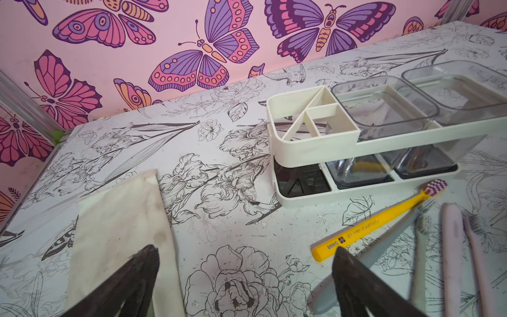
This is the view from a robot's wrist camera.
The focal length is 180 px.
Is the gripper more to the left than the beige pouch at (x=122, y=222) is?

no

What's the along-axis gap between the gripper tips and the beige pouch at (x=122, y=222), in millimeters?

122 millimeters

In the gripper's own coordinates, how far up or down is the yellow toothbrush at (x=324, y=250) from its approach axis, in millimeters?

85 millimeters down

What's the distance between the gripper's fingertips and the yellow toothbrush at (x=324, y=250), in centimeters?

13.9 centimeters

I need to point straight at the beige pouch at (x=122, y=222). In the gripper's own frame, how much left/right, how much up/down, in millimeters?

174 millimeters left, 106 millimeters down

